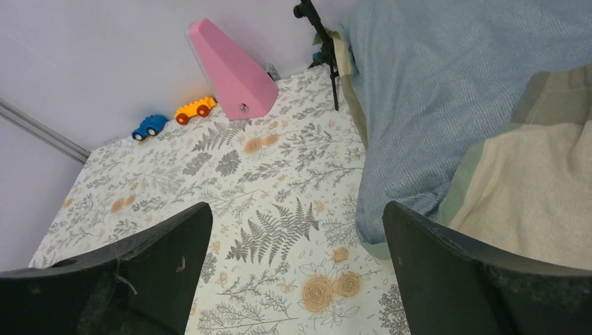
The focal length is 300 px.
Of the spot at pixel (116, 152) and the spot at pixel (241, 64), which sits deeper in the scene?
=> Between the spot at pixel (241, 64) and the spot at pixel (116, 152), the one that lies farther from the camera is the spot at pixel (116, 152).
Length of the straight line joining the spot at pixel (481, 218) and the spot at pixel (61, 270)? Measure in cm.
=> Measured point to point, the spot at pixel (481, 218) and the spot at pixel (61, 270) are 27.3 centimetres apart.
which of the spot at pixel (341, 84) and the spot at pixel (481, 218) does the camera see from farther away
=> Of the spot at pixel (341, 84) and the spot at pixel (481, 218), the more remote from the camera is the spot at pixel (341, 84).
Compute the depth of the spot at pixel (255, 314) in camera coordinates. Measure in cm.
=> From the viewpoint of this photo, the spot at pixel (255, 314) is 39.5 centimetres away.
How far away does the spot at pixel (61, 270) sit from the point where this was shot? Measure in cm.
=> In camera coordinates, the spot at pixel (61, 270) has a depth of 6.5 centimetres.
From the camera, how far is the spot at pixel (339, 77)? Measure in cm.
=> The spot at pixel (339, 77) sits 58.7 centimetres from the camera.
